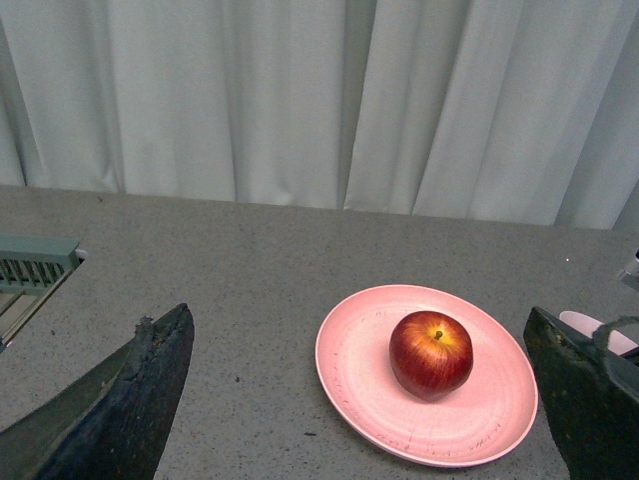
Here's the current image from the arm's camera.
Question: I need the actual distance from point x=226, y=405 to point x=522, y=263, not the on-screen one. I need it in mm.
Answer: 494 millimetres

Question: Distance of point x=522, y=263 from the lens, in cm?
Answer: 62.7 centimetres

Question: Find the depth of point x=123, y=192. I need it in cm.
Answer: 75.0 centimetres

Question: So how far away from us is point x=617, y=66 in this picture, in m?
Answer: 0.602 metres

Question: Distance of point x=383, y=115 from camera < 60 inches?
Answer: yes

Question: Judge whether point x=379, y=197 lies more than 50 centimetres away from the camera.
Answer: yes

